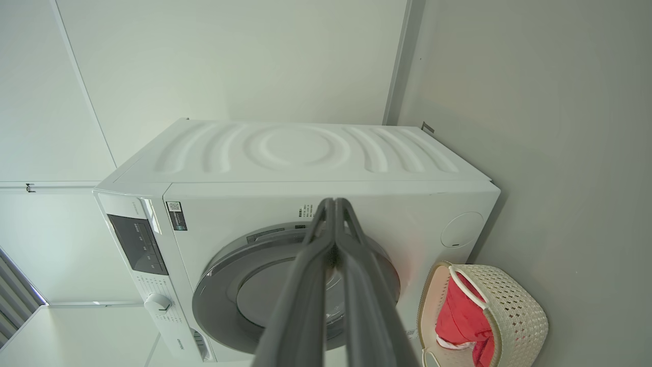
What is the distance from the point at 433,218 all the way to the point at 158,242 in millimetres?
569

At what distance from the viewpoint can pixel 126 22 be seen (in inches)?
31.47

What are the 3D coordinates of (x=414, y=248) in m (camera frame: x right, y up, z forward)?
(0.201, -0.105, 0.564)

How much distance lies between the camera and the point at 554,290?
42.8 centimetres

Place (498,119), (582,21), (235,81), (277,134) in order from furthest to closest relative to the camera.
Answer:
(235,81), (277,134), (498,119), (582,21)

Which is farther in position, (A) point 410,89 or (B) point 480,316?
(A) point 410,89

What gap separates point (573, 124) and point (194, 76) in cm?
107.7

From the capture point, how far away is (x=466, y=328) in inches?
19.70

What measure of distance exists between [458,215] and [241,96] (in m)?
0.843

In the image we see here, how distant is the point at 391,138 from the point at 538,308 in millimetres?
528

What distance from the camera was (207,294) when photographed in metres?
0.507

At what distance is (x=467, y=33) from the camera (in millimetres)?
694

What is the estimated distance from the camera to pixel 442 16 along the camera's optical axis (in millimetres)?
813

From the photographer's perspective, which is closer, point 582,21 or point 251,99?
point 582,21

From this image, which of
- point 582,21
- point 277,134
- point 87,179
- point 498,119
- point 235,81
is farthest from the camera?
point 87,179

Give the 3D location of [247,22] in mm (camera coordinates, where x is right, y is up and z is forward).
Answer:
(-260, 598, 814)

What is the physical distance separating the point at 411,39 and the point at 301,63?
1.334ft

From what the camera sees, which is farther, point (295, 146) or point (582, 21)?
point (295, 146)

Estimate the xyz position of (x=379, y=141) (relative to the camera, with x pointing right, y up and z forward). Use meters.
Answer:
(0.153, 0.176, 0.716)

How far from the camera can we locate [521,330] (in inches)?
16.69

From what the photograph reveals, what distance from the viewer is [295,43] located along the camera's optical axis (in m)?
0.856

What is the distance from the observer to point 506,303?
1.456 feet

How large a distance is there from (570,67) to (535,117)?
98 mm
